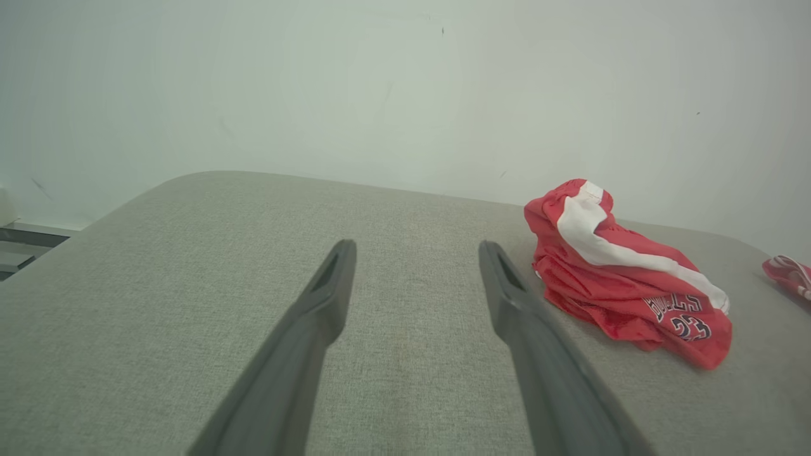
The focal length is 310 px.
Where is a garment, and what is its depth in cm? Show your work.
Pixel: (624, 279)
Endpoints: (527, 204), (720, 363)
Span in pixels = sqrt((720 - 527)^2 + (363 - 204)^2) = 250 px
Physical span ≈ 20.5 cm
Distance = focal length * physical span / span in pixels = 310 * 20.5 / 250 = 25.4 cm
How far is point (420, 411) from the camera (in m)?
0.191
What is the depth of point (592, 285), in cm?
25.2
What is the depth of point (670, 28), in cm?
55.7
